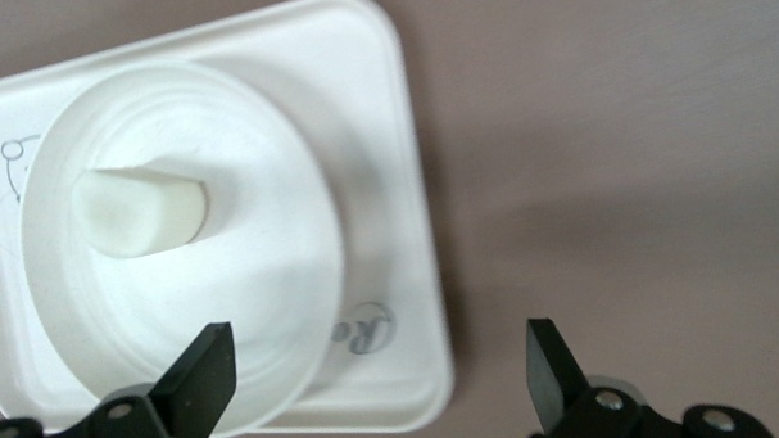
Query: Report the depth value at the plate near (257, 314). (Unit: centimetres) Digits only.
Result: 27.5
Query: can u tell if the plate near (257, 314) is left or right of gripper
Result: left
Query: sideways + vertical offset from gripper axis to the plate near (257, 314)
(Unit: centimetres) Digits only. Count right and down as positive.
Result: (-7.5, 4.5)
